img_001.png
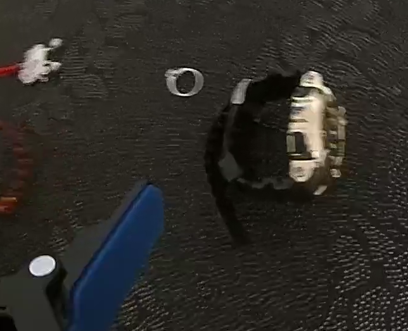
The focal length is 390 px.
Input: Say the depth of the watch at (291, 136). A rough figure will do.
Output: 159 millimeters
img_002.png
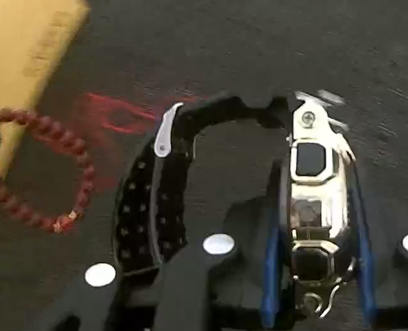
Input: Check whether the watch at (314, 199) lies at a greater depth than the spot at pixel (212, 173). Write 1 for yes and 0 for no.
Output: 0
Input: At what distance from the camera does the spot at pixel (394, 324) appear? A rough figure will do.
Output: 69 millimeters
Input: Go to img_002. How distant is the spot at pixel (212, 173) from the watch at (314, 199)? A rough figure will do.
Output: 176 millimeters
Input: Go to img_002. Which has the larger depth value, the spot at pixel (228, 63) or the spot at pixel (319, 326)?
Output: the spot at pixel (228, 63)
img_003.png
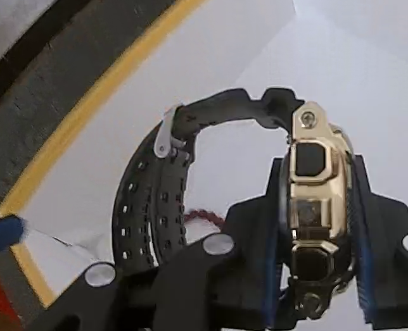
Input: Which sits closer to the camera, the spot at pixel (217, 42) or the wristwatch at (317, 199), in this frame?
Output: the wristwatch at (317, 199)
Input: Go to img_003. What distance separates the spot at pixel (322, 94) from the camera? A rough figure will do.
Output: 298 millimeters
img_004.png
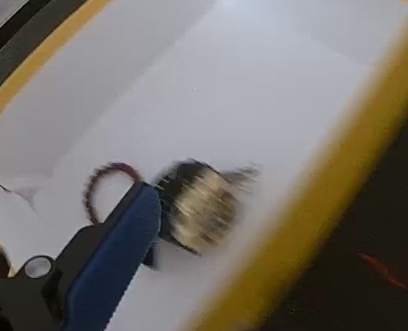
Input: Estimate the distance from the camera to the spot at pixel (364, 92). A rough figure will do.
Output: 180 millimeters
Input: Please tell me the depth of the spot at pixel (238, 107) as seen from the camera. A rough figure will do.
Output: 328 millimeters
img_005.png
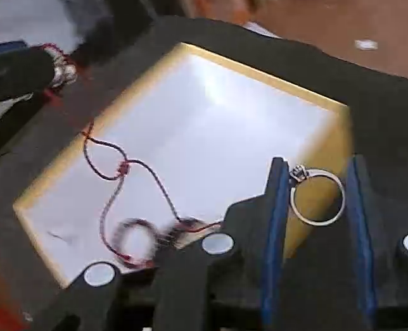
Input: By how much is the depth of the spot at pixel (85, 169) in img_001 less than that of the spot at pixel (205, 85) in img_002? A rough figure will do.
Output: 63 millimeters
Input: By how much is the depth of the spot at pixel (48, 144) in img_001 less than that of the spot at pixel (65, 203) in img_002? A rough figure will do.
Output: 47 millimeters
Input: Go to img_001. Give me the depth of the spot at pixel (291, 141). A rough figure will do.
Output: 159 millimeters
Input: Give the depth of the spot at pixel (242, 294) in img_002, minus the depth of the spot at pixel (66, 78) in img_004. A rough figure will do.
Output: -244 millimeters
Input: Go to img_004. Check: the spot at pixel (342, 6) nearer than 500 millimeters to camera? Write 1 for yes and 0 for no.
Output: 1
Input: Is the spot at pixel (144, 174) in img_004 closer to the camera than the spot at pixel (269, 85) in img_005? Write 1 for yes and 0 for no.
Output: 1
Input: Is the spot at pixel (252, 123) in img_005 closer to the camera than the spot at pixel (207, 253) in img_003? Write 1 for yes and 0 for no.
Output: 0
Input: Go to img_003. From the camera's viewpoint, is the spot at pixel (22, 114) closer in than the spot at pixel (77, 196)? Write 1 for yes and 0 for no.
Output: 0
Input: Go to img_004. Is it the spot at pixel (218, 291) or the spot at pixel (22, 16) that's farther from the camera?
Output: the spot at pixel (22, 16)
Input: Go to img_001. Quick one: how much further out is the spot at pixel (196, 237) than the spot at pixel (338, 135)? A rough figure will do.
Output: 27 millimeters
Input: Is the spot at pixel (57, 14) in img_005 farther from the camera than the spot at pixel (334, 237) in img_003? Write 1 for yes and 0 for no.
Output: 1
